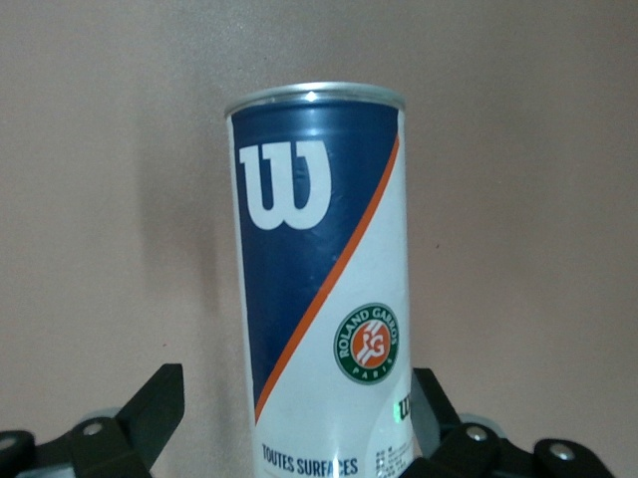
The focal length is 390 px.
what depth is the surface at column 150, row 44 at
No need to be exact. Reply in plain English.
The camera is separated from the surface at column 150, row 44 by 8 in.
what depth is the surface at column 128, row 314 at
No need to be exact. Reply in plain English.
The camera is separated from the surface at column 128, row 314 by 8 in.
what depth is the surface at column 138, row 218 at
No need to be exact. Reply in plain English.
The camera is separated from the surface at column 138, row 218 by 8 in.
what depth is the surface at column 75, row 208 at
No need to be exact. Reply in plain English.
The camera is separated from the surface at column 75, row 208 by 8 in.
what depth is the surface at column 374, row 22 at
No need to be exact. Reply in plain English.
The camera is separated from the surface at column 374, row 22 by 8 in.
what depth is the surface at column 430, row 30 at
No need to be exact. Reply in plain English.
The camera is separated from the surface at column 430, row 30 by 8 in.
